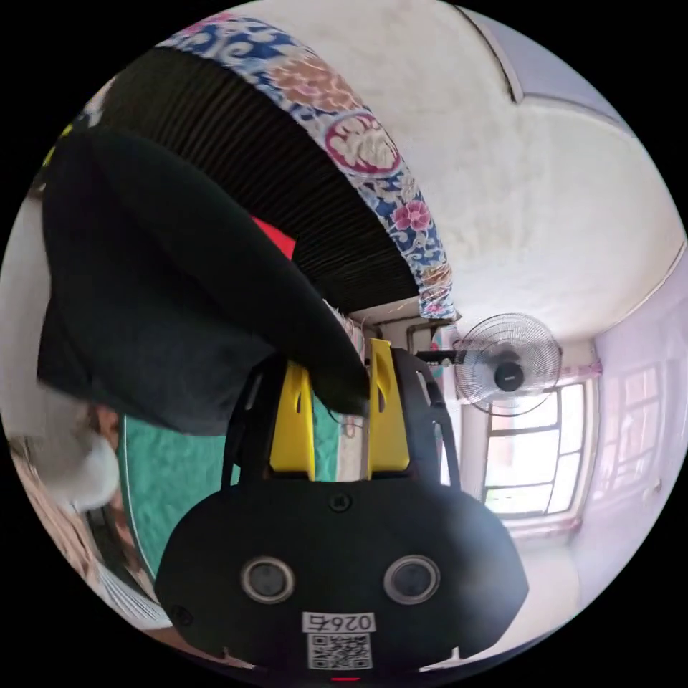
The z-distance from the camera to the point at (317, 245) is 71 cm.
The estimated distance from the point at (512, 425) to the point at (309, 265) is 361 cm.
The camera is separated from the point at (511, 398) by 85 cm.
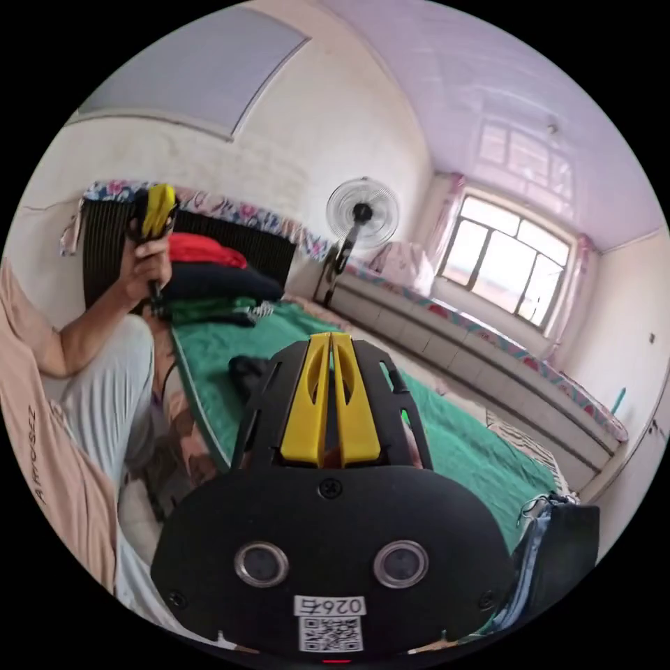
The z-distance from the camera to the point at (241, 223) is 112 cm.
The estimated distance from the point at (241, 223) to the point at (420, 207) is 329 cm.
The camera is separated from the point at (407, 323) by 174 cm.
